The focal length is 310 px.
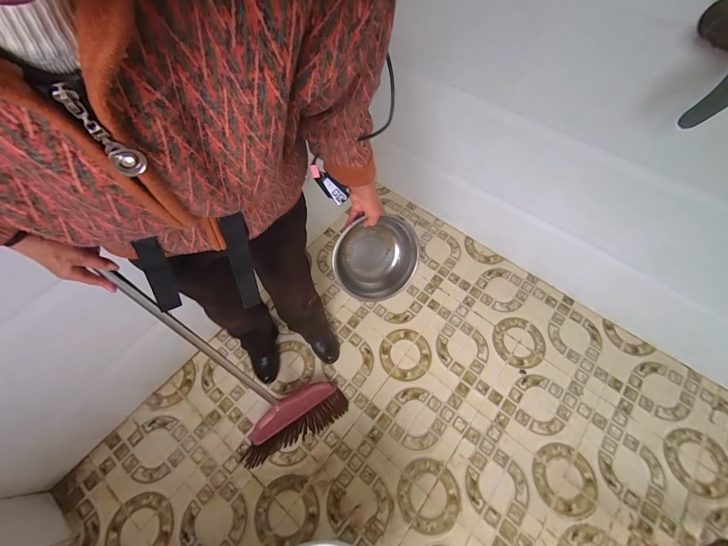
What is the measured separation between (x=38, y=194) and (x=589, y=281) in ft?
5.022

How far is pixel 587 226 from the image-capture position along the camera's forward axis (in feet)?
3.282

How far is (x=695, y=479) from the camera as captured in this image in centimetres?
94.1

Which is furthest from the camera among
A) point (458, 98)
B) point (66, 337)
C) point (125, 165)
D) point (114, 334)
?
point (458, 98)

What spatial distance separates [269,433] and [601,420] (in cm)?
106.9

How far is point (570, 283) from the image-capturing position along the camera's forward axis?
1.342 meters

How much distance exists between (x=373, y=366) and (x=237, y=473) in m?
0.524

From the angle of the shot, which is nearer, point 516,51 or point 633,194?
point 633,194

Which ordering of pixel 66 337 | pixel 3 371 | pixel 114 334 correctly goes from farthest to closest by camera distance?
pixel 114 334 → pixel 66 337 → pixel 3 371

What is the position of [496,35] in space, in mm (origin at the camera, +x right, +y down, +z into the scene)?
(404, -725, 947)

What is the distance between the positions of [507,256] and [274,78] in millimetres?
1258

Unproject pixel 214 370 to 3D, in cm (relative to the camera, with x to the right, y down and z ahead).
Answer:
(-52.3, 34.1, 108.5)

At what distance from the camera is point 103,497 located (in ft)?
2.987

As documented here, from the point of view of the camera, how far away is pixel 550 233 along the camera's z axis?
1.081m

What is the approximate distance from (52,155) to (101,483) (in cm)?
119.5

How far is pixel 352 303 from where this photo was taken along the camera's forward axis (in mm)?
1209

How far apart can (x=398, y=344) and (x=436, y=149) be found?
752mm

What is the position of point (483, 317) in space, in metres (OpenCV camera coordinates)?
(0.453, 0.171, 1.180)

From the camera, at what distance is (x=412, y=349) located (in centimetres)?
112.5

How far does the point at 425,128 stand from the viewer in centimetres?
118.7

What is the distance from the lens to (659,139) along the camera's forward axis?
66.0 cm

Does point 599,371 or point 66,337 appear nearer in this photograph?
point 66,337

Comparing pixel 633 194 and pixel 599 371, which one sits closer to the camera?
pixel 633 194
